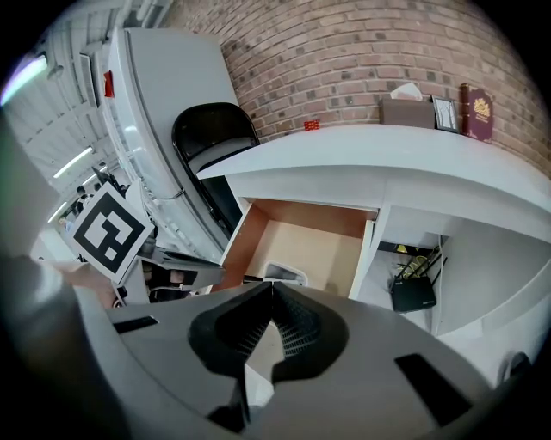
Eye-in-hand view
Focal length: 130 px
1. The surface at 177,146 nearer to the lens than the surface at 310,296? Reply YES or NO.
NO
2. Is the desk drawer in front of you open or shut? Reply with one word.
Open
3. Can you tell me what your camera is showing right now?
My gripper is in front of a white desk with a drawer and a shelf, set against a wall, with a black chair and a tall pale cabinet or appliance to the left.
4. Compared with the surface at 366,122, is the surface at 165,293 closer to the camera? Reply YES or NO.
YES
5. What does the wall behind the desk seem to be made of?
It seems to be made of brick.
